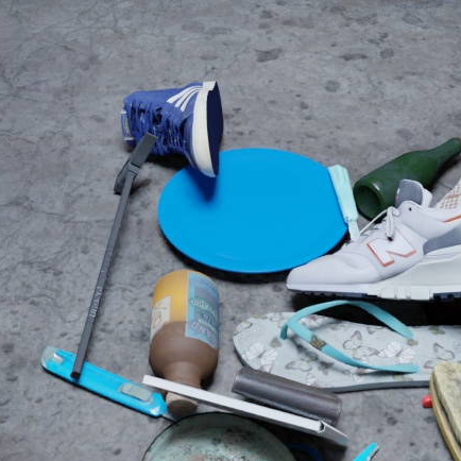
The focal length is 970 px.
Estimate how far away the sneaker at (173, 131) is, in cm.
115.6
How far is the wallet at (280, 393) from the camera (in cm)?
90.5
